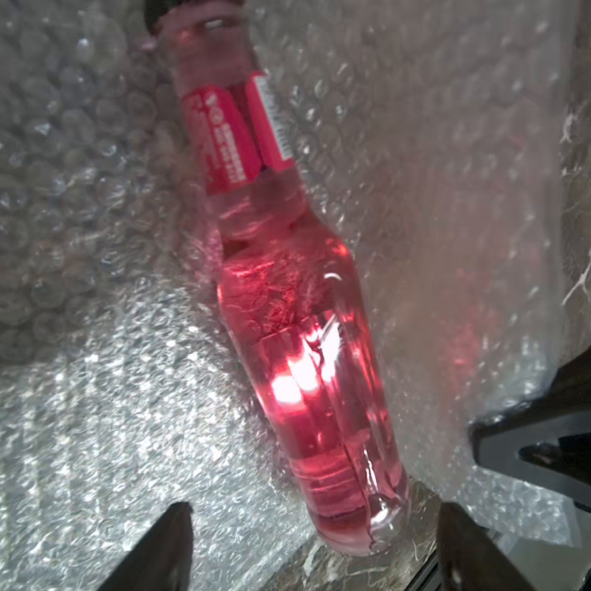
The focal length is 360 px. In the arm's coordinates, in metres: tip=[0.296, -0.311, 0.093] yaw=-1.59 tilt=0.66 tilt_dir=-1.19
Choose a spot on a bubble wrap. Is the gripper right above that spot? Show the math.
Bubble wrap: pixel (30, 398)
Going straight down, the gripper lands at: (206, 405)
Gap right in the image ≈ -0.060 m
Gap up in the image ≈ 0.019 m
Image right, in the arm's axes = (cos(yaw), sin(yaw)) = (cos(-1.59), sin(-1.59)) = (-0.019, -1.000)
Image up, in the arm's axes = (-sin(yaw), cos(yaw)) = (1.000, -0.019)
Move = gap right * image right + gap up * image up = -0.060 * (-0.019, -1.000) + 0.019 * (1.000, -0.019) = (0.020, 0.060) m
Goal = tip + move = (0.296, -0.311) + (0.020, 0.060) = (0.316, -0.251) m
Length of the move = sqrt(0.020^2 + 0.060^2) = 0.063 m
Lined up (within 0.02 m)? 0.063 >= 0.02, so no
